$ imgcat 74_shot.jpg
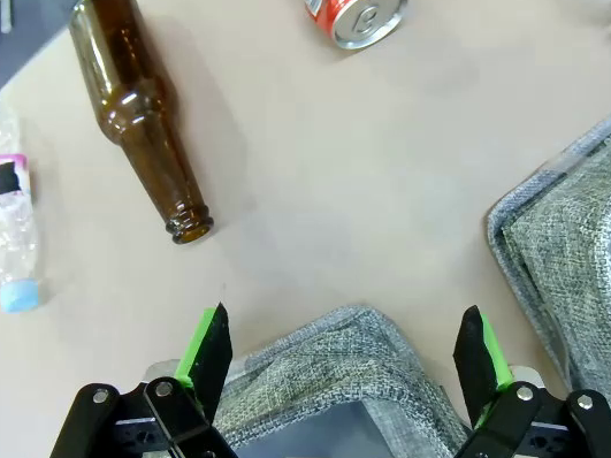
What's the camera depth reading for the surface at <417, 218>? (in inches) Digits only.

8.4

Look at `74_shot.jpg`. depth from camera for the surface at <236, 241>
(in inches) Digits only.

8.9

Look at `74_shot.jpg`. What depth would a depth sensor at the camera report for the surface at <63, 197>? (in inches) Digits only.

9.9

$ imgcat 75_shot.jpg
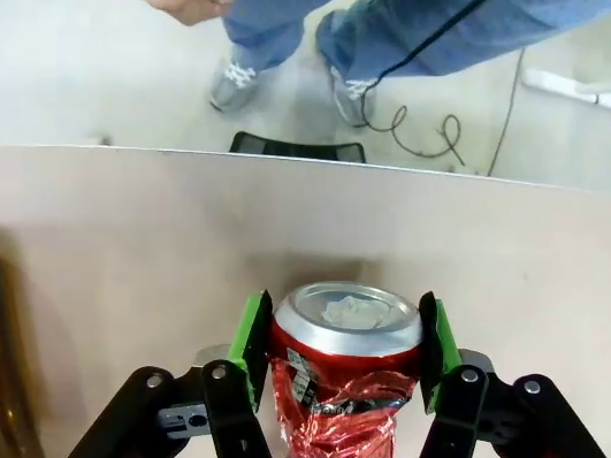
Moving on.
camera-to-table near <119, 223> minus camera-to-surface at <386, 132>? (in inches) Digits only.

-26.9

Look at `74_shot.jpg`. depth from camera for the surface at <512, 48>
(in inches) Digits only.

8.2

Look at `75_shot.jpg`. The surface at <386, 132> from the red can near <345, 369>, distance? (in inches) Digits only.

30.4

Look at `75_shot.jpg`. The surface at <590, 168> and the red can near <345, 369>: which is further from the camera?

surface at <590, 168>

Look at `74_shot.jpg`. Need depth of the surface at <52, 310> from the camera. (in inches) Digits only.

9.7

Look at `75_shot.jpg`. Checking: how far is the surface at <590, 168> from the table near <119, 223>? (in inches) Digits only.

47.6

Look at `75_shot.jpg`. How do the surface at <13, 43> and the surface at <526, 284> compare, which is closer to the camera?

surface at <526, 284>

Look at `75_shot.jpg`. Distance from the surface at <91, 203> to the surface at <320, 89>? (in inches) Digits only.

29.8

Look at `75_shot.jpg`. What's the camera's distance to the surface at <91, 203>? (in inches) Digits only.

5.7

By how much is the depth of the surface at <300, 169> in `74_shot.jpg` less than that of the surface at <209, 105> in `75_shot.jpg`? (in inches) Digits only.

22.7

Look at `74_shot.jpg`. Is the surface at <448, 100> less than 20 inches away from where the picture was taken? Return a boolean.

True

